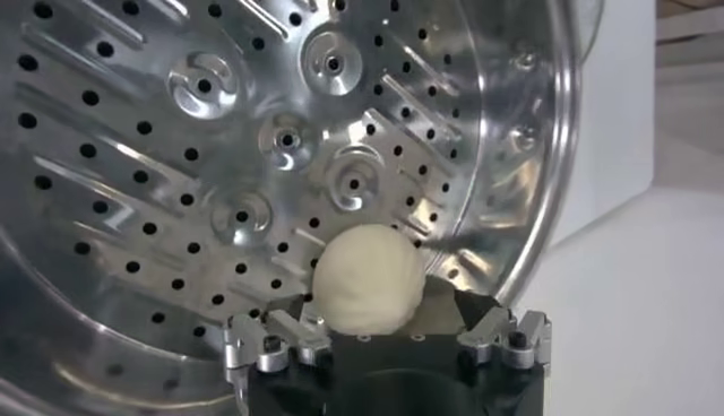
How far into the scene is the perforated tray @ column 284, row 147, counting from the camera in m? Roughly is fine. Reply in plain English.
Looks like 0.22 m.

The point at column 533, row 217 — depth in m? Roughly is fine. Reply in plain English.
Its depth is about 0.23 m.

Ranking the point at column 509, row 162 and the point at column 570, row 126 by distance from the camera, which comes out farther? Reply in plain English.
Farther: the point at column 509, row 162

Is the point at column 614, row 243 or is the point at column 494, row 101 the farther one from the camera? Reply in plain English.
I think the point at column 614, row 243.

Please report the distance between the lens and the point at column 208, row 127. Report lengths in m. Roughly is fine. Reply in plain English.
Looks like 0.20 m.

